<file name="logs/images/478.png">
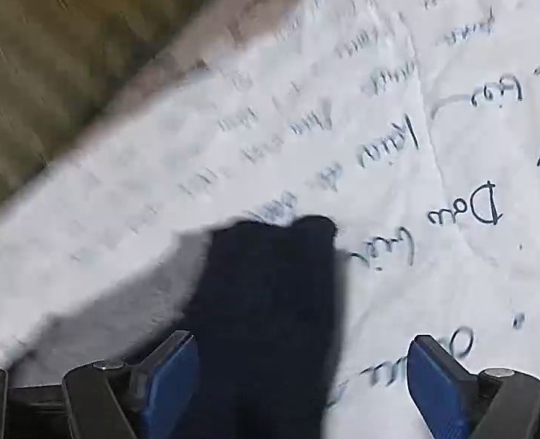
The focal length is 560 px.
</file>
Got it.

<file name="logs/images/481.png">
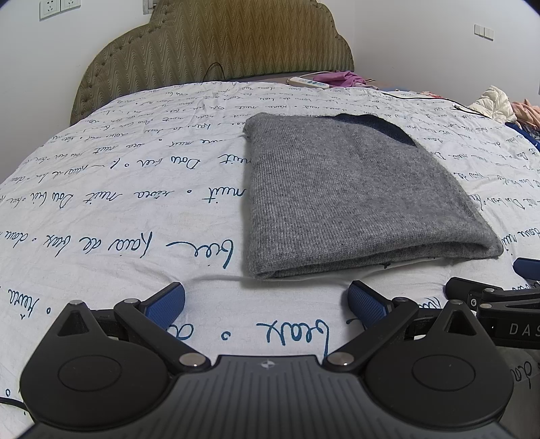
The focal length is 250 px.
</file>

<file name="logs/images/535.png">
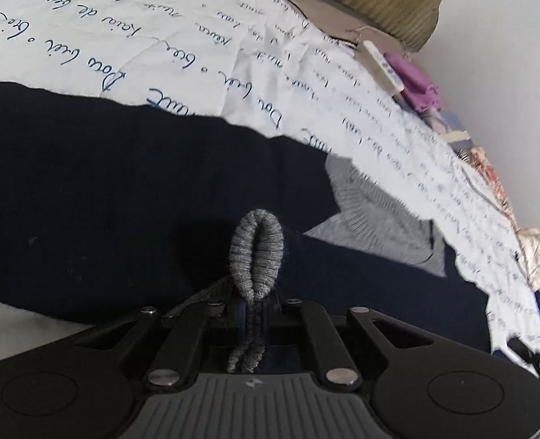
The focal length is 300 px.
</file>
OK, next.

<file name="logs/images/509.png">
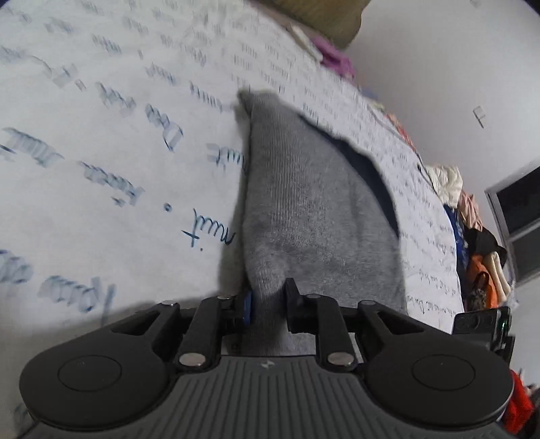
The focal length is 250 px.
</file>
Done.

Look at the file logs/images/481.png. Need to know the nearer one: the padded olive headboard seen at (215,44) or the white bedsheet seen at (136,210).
Closer: the white bedsheet
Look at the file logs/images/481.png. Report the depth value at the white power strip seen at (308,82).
About 89.2 centimetres.
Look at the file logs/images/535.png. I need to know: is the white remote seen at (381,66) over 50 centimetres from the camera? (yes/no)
yes
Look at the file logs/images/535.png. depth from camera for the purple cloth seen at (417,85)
The camera is 74.5 centimetres from the purple cloth seen at (417,85).
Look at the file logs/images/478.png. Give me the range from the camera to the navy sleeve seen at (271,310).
Estimated at 26.0 centimetres.
